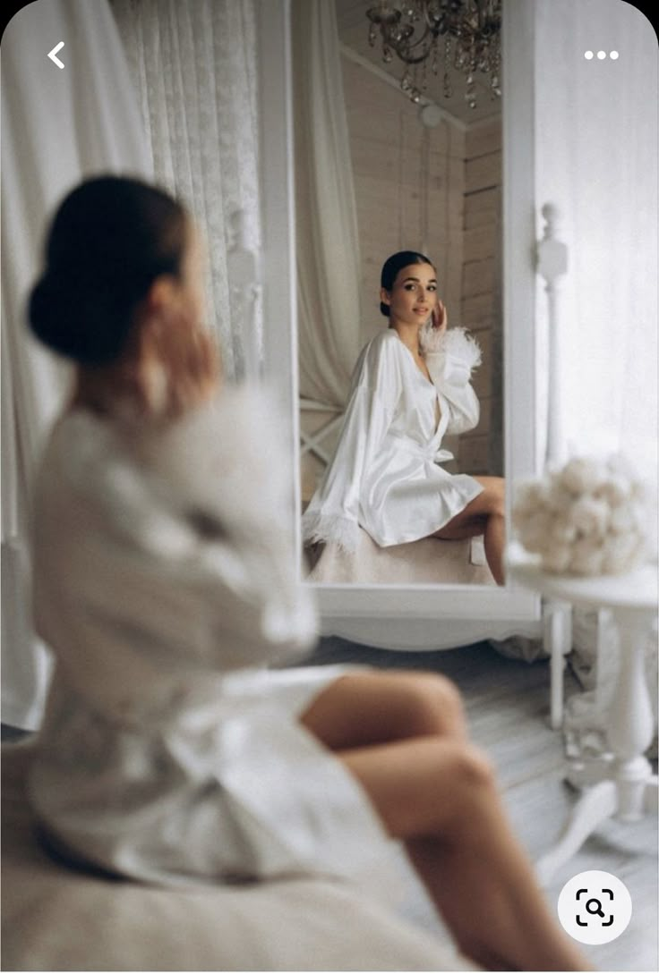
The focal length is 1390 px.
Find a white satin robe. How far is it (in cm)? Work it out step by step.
Location: (182, 659)
Edge pixels: (139, 434), (224, 877)
Apparent size = sqrt((224 - 139)**2 + (877 - 434)**2) = 451 px
Actual size ~ 68.7 cm
Depth = focal length * actual size / apparent size = 1390 * 68.7 / 451 = 211.7 cm
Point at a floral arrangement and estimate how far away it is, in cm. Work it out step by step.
Location: (585, 517)
Edge pixels: (513, 516), (650, 518)
Apparent size = sqrt((650 - 513)**2 + (518 - 516)**2) = 137 px
Actual size ~ 28.6 cm
Depth = focal length * actual size / apparent size = 1390 * 28.6 / 137 = 290.2 cm
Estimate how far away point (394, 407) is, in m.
3.120
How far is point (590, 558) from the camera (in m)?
2.901
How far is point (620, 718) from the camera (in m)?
3.163
